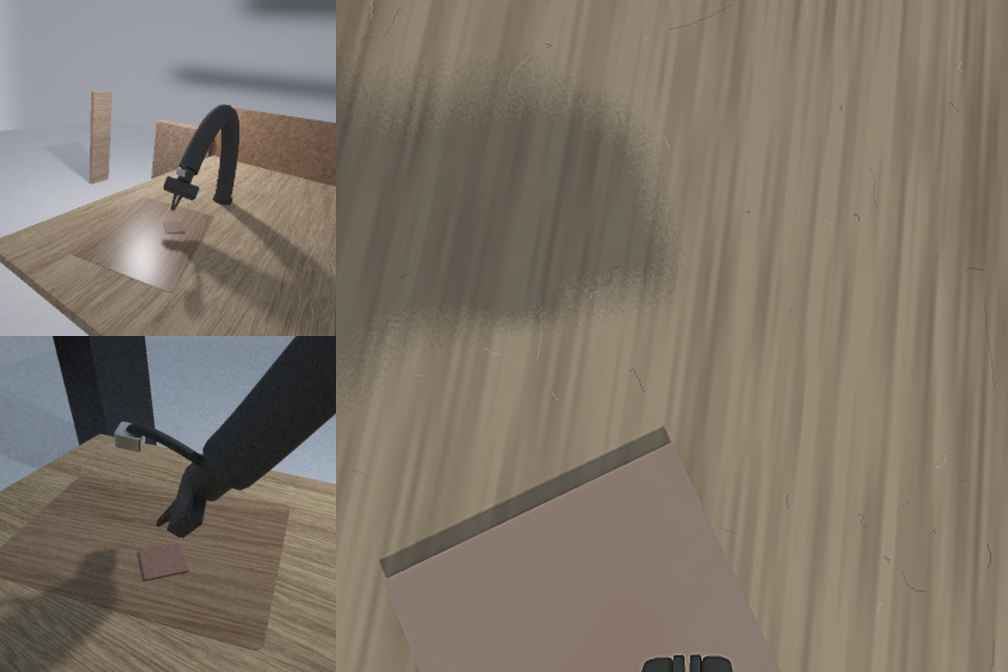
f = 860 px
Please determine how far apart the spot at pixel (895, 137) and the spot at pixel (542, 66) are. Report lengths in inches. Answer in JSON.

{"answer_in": 3.9}

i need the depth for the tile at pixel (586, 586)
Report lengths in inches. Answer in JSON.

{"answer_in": 7.9}

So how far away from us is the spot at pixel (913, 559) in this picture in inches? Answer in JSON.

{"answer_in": 8.4}

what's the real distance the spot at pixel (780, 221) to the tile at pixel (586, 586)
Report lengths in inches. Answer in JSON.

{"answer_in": 4.1}

